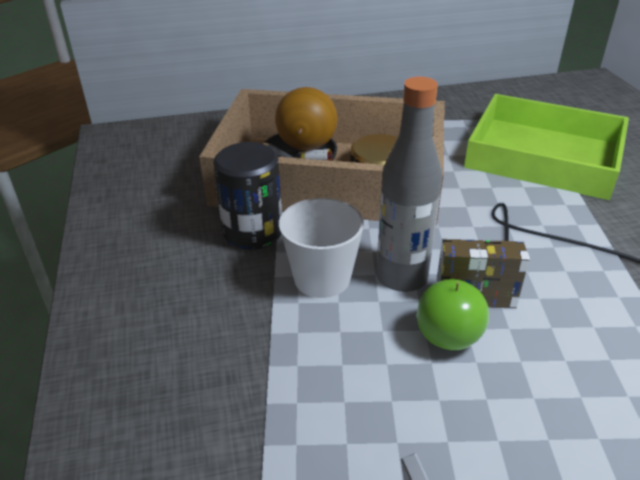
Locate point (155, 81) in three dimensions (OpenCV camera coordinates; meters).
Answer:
(-0.310, -0.298, 1.156)

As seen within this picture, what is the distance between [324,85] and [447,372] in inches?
31.18

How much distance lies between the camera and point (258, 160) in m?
0.688

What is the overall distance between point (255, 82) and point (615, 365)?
85.1cm

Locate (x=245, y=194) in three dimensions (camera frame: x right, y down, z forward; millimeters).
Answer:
(-83, -51, 683)

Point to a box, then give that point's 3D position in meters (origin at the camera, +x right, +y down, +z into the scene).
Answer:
(486,268), at (0.169, 0.029, 0.623)

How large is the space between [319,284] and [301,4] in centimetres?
67.8

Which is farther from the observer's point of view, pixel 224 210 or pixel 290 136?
pixel 290 136

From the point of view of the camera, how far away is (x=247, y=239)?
0.723 meters

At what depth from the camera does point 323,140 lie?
0.811 m

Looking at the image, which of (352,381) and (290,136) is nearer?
(352,381)

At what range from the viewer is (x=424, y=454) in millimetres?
520

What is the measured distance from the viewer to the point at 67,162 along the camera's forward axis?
218.6 cm

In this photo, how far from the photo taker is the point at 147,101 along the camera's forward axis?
1.176 m

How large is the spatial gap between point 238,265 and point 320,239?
0.102 m

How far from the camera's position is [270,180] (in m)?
0.688

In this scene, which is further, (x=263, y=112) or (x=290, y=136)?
(x=263, y=112)

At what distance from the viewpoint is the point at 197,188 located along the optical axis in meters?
0.847

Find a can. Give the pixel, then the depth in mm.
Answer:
[248,194], 684 mm
